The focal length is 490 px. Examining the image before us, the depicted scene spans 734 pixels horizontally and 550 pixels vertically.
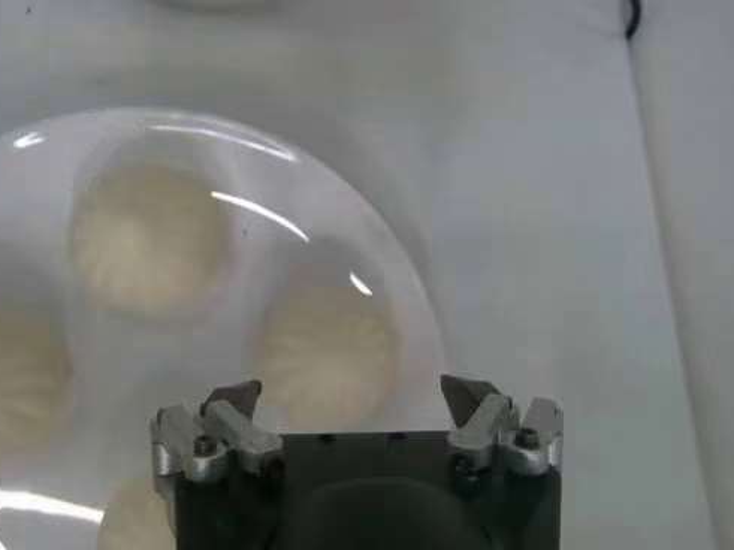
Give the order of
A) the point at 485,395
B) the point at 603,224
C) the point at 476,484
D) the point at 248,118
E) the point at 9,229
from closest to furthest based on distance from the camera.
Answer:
the point at 476,484 < the point at 485,395 < the point at 9,229 < the point at 248,118 < the point at 603,224

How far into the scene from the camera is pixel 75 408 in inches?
9.80

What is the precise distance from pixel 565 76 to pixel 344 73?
17.8 centimetres

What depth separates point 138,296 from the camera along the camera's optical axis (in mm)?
264

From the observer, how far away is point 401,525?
117 millimetres

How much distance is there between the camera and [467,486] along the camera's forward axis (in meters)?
0.139

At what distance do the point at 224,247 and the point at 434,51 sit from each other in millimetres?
212

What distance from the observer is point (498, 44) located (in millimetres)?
379

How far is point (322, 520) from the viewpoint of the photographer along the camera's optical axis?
119 mm

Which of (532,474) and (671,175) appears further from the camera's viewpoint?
(671,175)

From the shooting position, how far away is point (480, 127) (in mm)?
360

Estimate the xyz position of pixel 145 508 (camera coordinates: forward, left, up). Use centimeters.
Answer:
(24.4, 11.4, -12.0)

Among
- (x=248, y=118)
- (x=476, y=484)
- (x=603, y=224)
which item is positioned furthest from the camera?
(x=603, y=224)

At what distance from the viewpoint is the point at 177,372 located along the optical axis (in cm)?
26.7

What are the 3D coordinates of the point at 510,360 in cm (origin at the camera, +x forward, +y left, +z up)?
(33.1, -9.4, -5.7)

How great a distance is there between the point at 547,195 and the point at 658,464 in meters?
0.203

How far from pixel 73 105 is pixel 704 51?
0.425 metres

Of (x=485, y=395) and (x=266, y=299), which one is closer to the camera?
(x=485, y=395)

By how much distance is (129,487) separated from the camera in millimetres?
249

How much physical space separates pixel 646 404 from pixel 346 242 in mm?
244

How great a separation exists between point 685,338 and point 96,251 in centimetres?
40.5

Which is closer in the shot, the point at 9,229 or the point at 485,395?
the point at 485,395

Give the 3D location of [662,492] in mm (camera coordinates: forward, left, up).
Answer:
(345, -203, -150)
